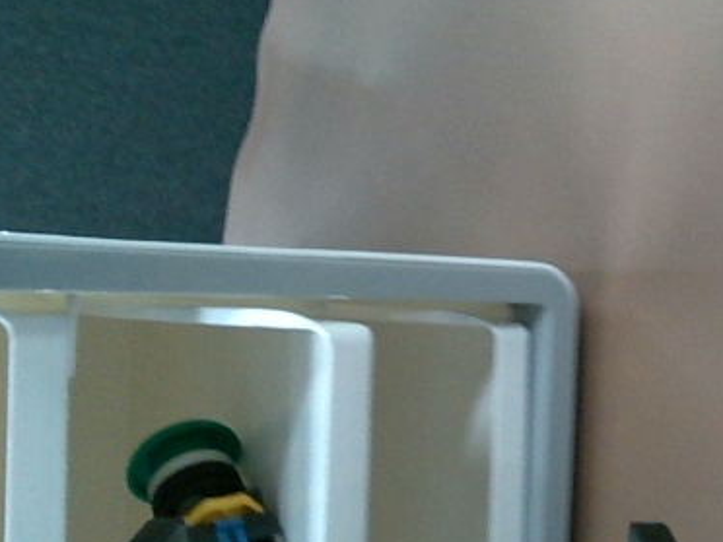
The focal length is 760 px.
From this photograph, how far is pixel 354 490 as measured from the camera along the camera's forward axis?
0.197 m

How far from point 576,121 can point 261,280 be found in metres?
0.126

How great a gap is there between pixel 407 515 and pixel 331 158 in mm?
266

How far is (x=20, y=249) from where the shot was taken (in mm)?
172

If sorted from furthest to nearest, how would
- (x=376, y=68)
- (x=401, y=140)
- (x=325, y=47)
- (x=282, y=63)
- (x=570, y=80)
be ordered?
(x=282, y=63)
(x=325, y=47)
(x=376, y=68)
(x=401, y=140)
(x=570, y=80)

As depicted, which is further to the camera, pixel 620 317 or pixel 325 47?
pixel 325 47

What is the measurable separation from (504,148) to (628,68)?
0.224 feet

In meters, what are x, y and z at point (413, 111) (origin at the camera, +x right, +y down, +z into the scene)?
(0.025, -0.076, 0.362)

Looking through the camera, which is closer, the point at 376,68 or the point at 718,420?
the point at 718,420

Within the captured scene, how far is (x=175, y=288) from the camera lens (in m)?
0.184

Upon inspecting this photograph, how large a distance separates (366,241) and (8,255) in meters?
0.243

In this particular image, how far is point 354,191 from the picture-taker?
0.419 metres

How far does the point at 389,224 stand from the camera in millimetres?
375

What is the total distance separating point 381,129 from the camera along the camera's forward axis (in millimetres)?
393

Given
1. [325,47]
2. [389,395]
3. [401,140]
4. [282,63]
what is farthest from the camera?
[282,63]

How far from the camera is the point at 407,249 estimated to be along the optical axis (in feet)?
1.175

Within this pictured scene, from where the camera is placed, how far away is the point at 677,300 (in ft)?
0.672

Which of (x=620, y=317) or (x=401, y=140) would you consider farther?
(x=401, y=140)

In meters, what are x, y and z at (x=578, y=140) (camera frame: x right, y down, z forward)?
(0.074, -0.044, 0.249)

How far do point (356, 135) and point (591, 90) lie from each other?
19.4cm

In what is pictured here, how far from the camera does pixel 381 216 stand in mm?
385

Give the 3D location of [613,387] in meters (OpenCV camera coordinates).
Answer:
(0.078, 0.036, 0.226)

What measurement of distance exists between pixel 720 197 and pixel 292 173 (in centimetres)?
35.3
